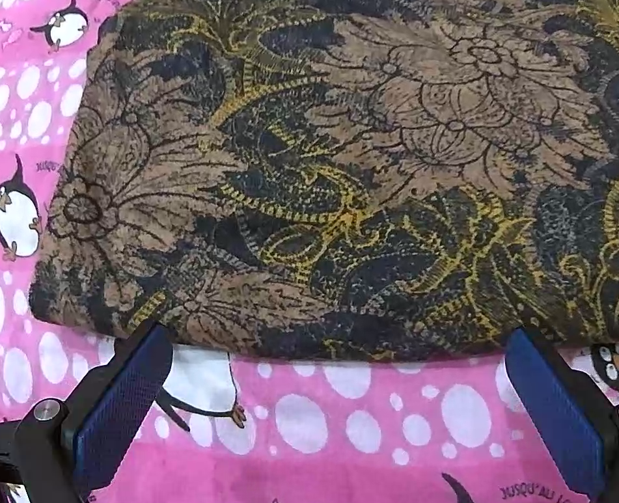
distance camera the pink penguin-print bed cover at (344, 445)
0.133 meters
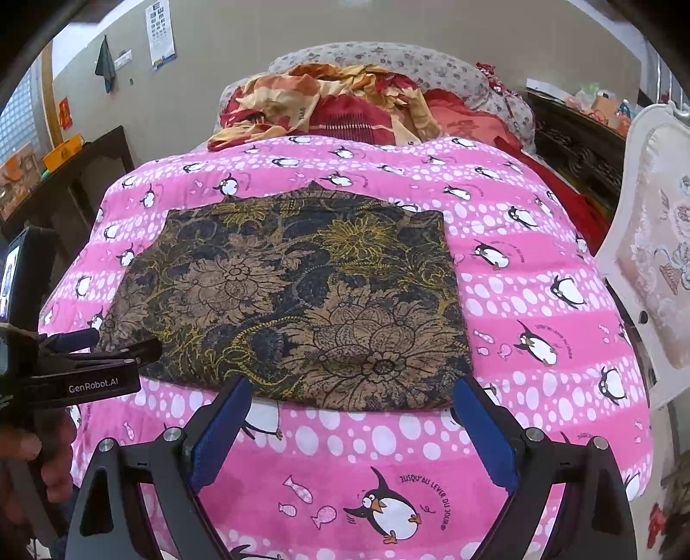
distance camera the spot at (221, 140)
0.504 meters
